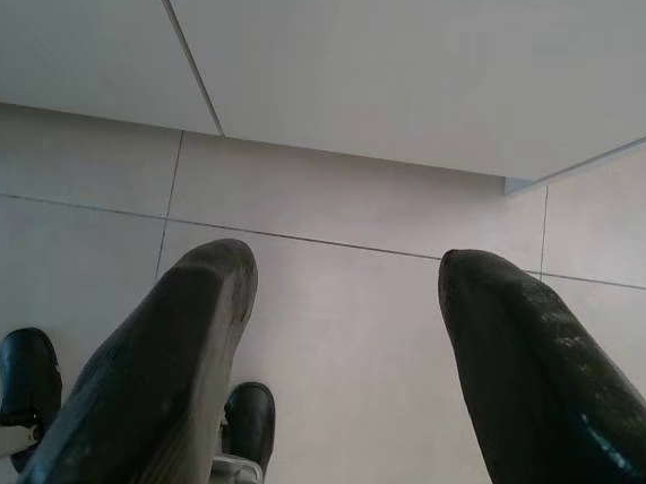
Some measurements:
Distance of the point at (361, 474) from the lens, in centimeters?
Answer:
Around 63.6 cm
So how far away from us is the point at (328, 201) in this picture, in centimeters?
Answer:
Around 67.2 cm
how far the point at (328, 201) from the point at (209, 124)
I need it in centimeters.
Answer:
Around 20.1 cm
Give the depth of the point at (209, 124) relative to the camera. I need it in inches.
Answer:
Around 22.8 in
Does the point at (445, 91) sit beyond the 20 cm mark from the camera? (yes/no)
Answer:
Yes
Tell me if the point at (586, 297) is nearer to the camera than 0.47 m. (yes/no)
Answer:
No
